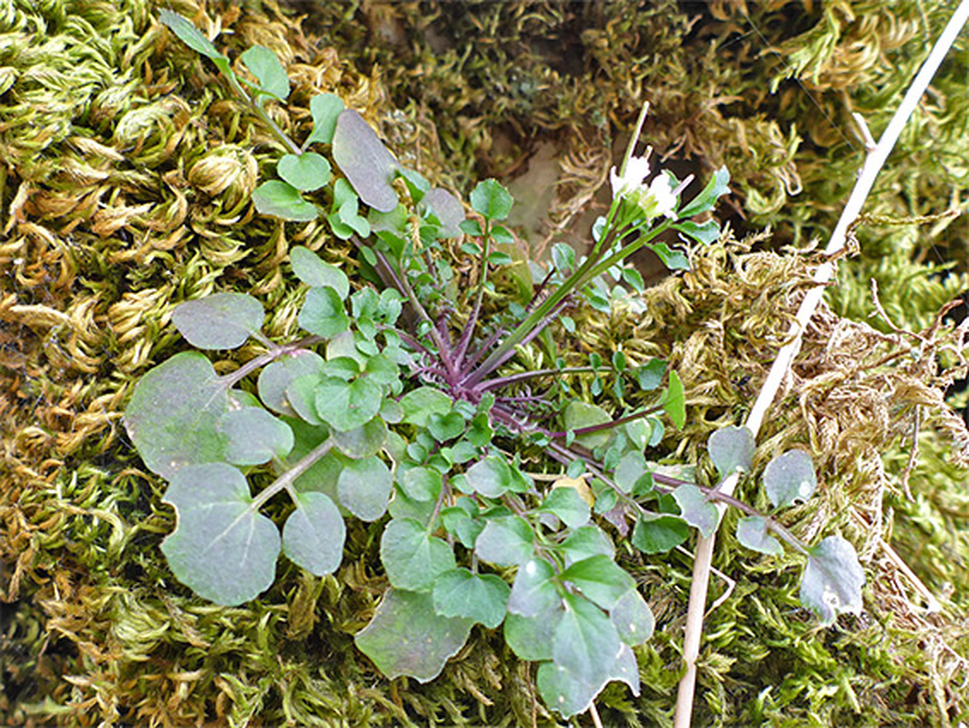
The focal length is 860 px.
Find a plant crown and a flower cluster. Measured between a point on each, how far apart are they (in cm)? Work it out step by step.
Plant crown: pixel (449, 417), depth: about 11.4 cm
Flower cluster: pixel (644, 192), depth: about 10.1 cm
Difference in the image plane: about 3.6 cm
Depth difference = 11.4 - 10.1 = 1.3 cm
Straight-line distance = sqrt(difference in the image plane^2 + depth difference^2) = sqrt(3.6^2 + 1.3^2) = 3.8 cm
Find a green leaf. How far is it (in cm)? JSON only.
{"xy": [219, 535], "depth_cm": 9.9}
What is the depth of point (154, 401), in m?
0.108
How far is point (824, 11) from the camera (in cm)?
15.6
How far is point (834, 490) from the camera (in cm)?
12.5
